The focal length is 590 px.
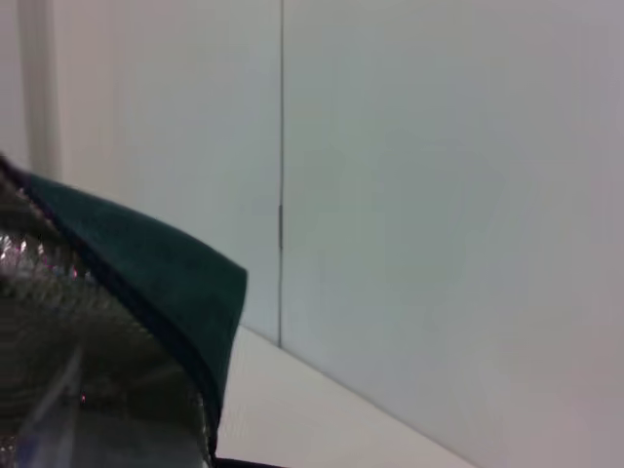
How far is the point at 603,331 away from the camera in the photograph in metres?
0.321

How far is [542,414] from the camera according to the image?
36.3 centimetres

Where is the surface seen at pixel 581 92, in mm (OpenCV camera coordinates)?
(134, -73, 304)

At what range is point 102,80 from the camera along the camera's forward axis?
0.853 metres

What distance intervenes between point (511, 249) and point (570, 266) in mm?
38

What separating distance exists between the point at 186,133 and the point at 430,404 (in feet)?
1.345

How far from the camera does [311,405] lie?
20.01 inches

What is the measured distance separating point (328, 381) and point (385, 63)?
0.289m

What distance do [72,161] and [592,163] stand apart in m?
0.901

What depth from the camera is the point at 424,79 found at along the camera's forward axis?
38.2 cm

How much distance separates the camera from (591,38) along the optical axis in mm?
294

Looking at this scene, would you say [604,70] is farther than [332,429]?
No

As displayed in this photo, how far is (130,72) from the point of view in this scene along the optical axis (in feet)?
2.532

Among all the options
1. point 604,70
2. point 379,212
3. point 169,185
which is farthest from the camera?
point 169,185

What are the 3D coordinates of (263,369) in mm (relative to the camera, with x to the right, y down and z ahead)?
(-53, 130, 575)

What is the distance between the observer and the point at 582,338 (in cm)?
33.2

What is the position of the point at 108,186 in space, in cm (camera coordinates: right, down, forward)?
(-32.0, -7.5, 90.5)

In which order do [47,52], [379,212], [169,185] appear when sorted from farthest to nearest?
[47,52], [169,185], [379,212]

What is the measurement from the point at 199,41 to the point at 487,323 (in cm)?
41.4

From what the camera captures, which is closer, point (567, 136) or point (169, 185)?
point (567, 136)

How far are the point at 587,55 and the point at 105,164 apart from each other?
756 millimetres

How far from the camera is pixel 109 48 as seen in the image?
812 mm

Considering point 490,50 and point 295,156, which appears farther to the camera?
point 295,156
